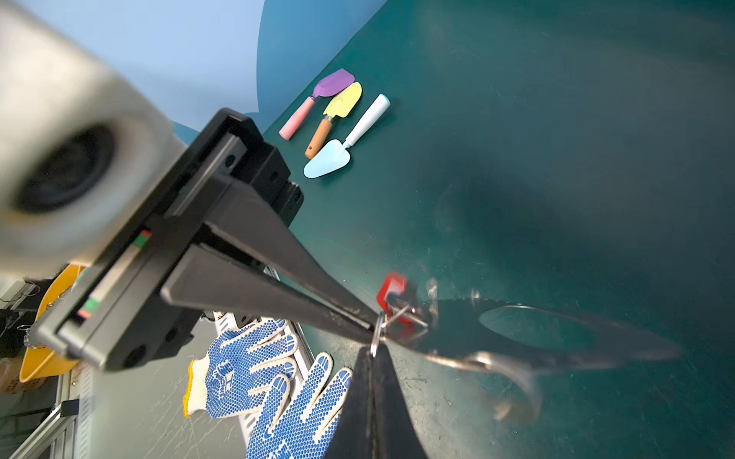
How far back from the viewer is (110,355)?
8.7cm

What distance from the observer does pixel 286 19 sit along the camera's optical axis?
0.574 m

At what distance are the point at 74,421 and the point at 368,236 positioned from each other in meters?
0.720

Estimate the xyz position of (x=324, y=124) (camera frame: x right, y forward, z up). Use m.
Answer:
(-0.093, 0.523, 0.162)

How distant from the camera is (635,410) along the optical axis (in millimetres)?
229

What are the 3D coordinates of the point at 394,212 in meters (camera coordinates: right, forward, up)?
(0.039, 0.405, -0.004)

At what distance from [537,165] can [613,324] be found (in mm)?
183

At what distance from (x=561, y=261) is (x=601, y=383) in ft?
0.361

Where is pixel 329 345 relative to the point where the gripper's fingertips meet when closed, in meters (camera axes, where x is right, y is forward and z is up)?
(-0.058, 0.275, -0.133)

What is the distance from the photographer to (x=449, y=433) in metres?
0.277

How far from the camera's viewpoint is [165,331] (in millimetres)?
104

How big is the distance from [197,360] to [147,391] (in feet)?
0.470

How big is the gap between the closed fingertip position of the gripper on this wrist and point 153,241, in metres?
0.088

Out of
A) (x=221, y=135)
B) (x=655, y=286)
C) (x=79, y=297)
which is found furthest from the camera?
(x=655, y=286)

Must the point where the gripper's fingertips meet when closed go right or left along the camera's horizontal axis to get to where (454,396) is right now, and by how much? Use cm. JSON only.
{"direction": "right", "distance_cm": 9.5}

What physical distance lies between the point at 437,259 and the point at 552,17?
0.414 meters

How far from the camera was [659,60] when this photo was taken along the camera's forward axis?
1.067 feet

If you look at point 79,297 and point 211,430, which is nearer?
point 79,297

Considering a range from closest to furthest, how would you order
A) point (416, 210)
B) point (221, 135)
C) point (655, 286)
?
point (221, 135), point (655, 286), point (416, 210)

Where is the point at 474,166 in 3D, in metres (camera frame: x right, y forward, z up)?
(0.152, 0.378, 0.059)

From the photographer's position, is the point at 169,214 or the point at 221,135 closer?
the point at 169,214

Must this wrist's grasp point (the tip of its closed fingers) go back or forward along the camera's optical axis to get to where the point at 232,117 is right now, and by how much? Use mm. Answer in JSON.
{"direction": "forward", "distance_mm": 27}

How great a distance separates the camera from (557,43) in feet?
1.293

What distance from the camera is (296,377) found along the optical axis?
0.371 m

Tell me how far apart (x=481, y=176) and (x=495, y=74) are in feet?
0.576

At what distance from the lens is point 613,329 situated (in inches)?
9.97
